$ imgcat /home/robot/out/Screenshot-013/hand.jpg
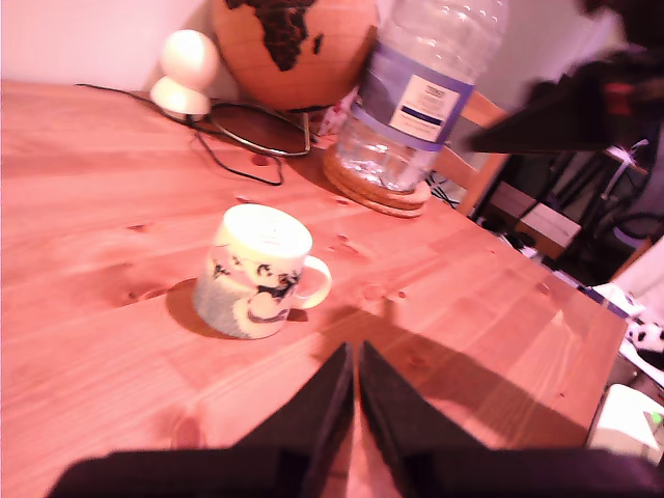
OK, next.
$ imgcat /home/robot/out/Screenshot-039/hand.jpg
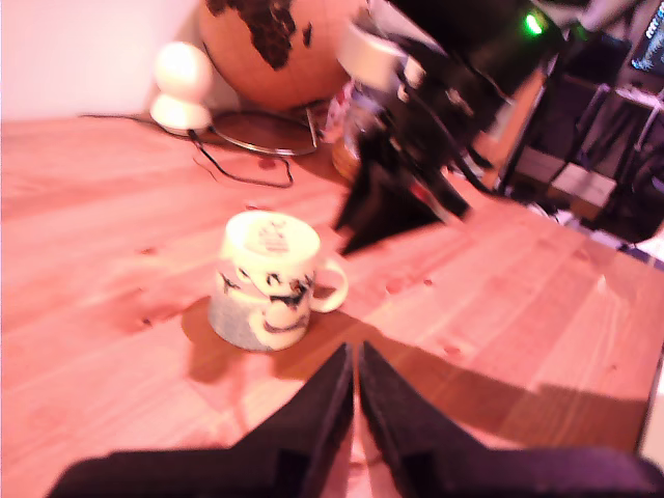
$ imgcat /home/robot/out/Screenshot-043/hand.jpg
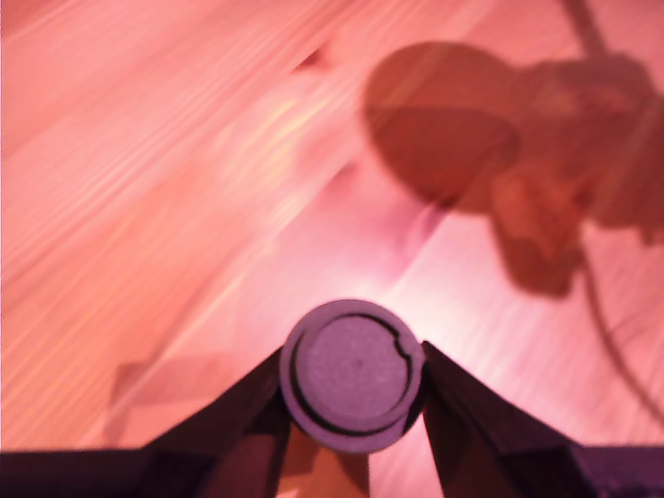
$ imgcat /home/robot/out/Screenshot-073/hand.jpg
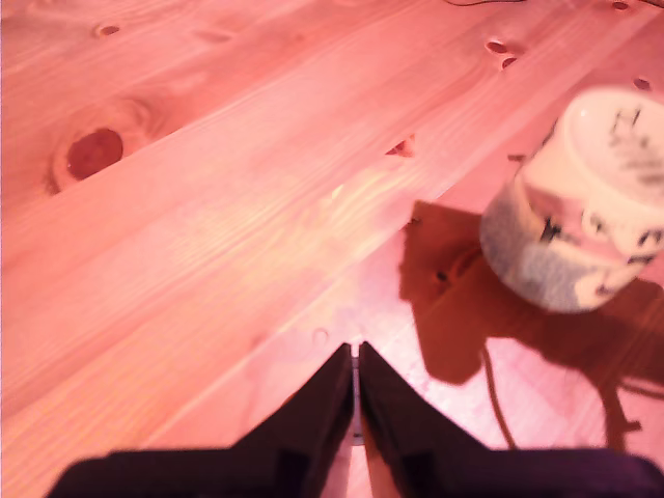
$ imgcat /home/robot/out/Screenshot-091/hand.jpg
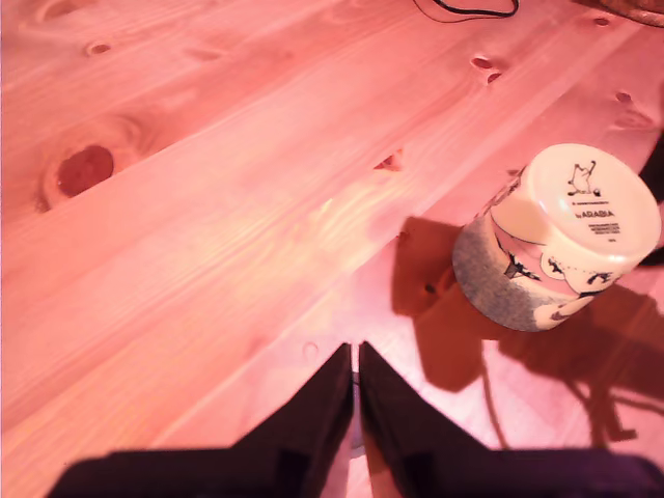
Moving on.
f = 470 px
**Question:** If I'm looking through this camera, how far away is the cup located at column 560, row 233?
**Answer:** Roughly 8.7 inches from the viewpoint.

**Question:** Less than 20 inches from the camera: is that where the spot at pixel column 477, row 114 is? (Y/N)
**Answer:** Y

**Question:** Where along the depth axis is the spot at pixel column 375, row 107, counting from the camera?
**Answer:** 14.0 inches.

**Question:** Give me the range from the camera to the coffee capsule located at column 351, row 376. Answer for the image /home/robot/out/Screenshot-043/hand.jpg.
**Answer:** Depth: 4.2 inches.

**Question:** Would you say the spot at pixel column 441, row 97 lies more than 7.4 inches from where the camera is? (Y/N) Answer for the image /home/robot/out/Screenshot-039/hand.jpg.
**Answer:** Y

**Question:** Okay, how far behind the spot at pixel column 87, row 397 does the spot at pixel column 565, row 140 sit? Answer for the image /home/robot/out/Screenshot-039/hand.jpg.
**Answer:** Approximately 89.0 inches.

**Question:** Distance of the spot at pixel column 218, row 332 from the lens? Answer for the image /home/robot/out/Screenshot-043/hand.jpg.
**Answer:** Depth: 6.5 inches.

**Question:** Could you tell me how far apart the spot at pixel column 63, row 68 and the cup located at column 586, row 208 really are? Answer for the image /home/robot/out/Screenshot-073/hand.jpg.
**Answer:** Roughly 12.7 inches.

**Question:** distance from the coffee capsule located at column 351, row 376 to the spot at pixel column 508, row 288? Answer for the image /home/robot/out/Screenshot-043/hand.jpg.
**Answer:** I get 4.1 inches.

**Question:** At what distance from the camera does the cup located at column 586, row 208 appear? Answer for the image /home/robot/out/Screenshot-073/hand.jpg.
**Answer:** Estimated at 7.9 inches.

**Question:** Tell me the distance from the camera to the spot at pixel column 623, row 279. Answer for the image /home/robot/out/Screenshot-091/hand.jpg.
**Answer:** Roughly 12.5 inches.

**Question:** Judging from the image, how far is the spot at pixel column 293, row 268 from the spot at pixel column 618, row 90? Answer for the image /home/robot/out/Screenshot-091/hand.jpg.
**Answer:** Looks like 13.5 inches.

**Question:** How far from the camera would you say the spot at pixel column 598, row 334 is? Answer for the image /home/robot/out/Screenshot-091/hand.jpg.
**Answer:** Looks like 11.6 inches.

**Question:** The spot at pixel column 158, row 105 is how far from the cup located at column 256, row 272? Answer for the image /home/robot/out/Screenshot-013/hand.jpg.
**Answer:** Looks like 18.3 inches.

